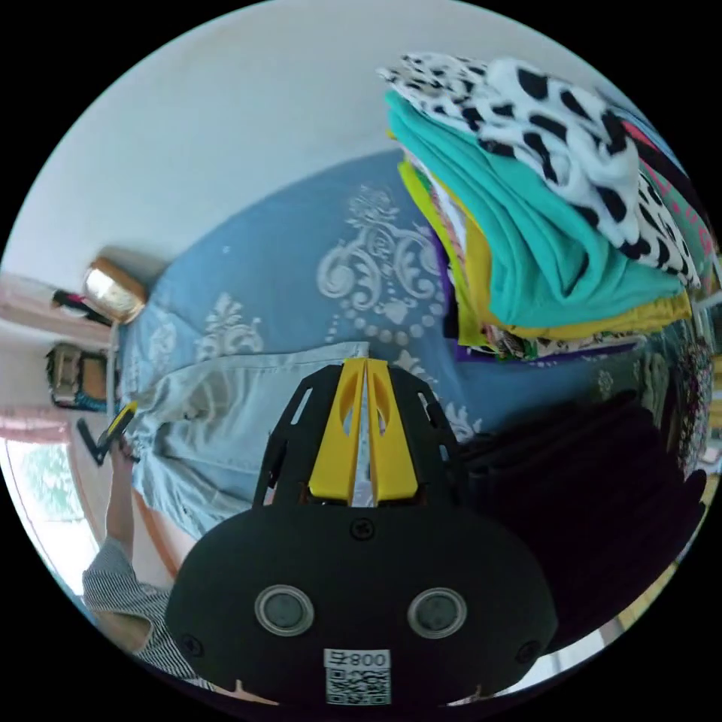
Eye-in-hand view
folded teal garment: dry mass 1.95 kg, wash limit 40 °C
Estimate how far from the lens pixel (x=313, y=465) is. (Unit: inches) 2.6
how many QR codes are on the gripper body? one
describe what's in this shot A fisheye view over a black gripper with yellow fingertips, showing light blue jeans and piles of folded clothes on a blue patterned cloth, with a person in a striped top at the lower left.
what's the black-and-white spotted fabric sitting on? It's on top of the folded teal fabric in the stack.
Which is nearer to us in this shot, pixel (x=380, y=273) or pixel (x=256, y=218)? pixel (x=380, y=273)
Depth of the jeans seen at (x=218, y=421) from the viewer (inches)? 14.8
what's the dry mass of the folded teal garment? 1.95 kg
